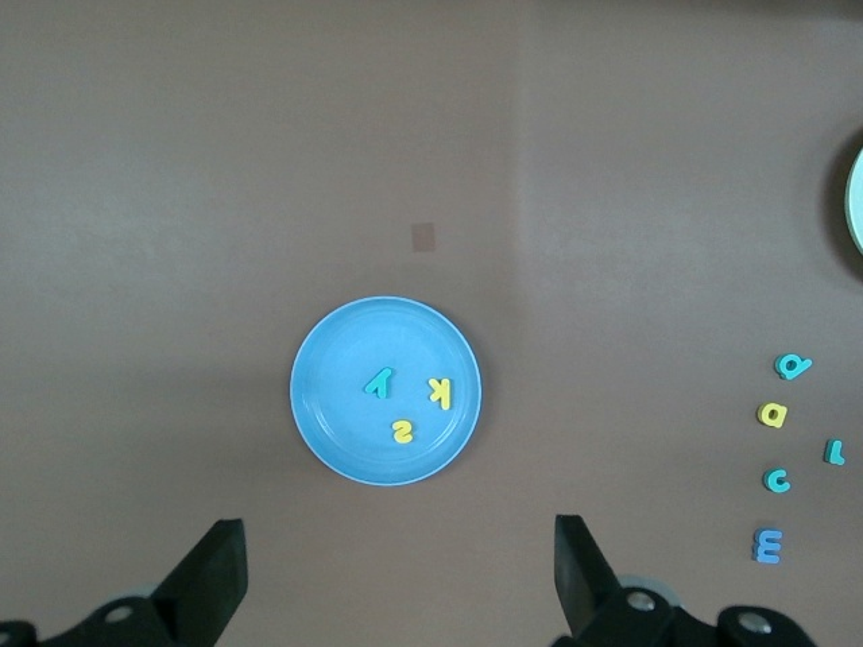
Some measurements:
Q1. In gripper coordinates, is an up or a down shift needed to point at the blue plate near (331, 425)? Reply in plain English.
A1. It's down in the gripper's frame.

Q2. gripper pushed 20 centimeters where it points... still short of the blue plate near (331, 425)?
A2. yes

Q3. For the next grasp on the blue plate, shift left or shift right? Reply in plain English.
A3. Left, no doubt.

